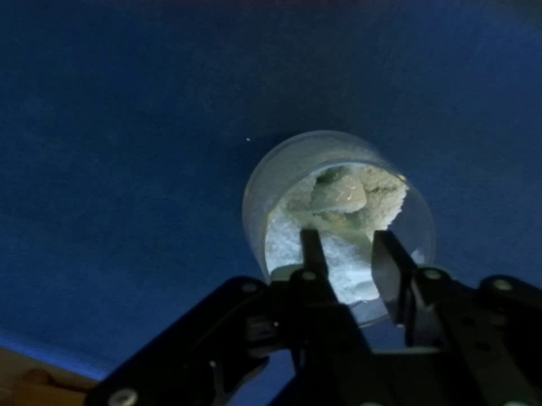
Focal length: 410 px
Between the point at <423, 38> and the point at <414, 324>, which is further from where the shot was taken?
A: the point at <414, 324>
B: the point at <423, 38>
Answer: B
In three-dimensional space, how far apart are the point at <138, 265> and the point at <540, 51>?
A: 11 in
B: 7 in
Answer: A
Tell me the distance between the camera and the point at <171, 57>.
A: 5 in
B: 3 in
C: 10 in
D: 19 in
Answer: C
If I'm looking through this camera, how far away is the point at <138, 265>?
A: 23 in
B: 11 in
Answer: B
